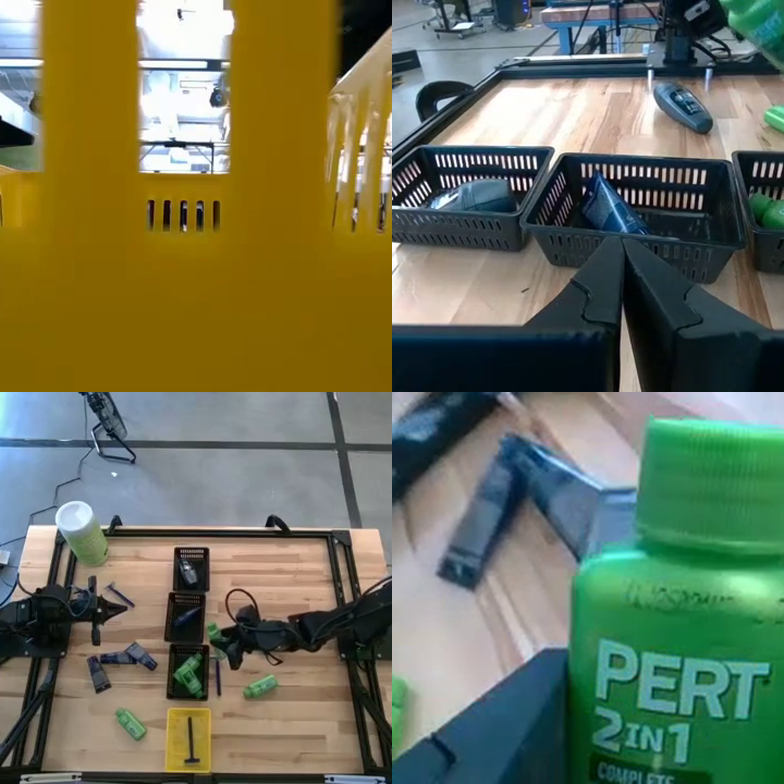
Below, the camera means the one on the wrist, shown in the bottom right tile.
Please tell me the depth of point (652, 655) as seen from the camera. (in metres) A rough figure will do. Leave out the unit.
0.09

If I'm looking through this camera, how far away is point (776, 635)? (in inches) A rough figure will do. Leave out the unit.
3

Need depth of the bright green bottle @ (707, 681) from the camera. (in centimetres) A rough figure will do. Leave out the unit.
8

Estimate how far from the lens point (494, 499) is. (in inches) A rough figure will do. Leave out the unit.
18

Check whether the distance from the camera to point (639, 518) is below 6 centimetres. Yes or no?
No.

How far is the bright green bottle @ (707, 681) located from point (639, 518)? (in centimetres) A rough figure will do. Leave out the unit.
2

